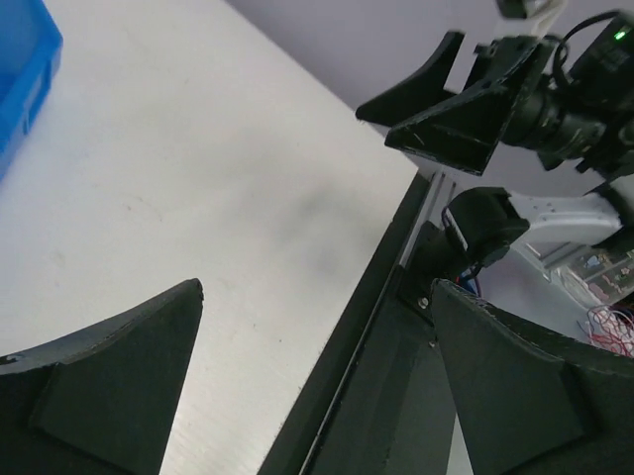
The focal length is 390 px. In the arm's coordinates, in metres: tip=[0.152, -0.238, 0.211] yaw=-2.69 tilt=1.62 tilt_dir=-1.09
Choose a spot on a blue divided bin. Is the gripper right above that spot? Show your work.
Blue divided bin: pixel (30, 34)
Going straight down, the gripper lands at: (173, 429)
Error right in the picture: about -0.220 m
Error up in the picture: about 0.291 m
Picture right, in the arm's axes = (cos(yaw), sin(yaw)) = (cos(-2.69), sin(-2.69)) = (-0.900, -0.436)
Picture up, in the arm's axes = (-sin(yaw), cos(yaw)) = (0.436, -0.900)
Move = error right * picture right + error up * picture up = -0.220 * (-0.900, -0.436) + 0.291 * (0.436, -0.900) = (0.325, -0.166) m
Goal = tip + move = (0.152, -0.238) + (0.325, -0.166) = (0.477, -0.404) m
Length of the move = sqrt(0.325^2 + (-0.166)^2) = 0.365 m
Lined up (within 0.02 m)? 0.365 >= 0.02, so no
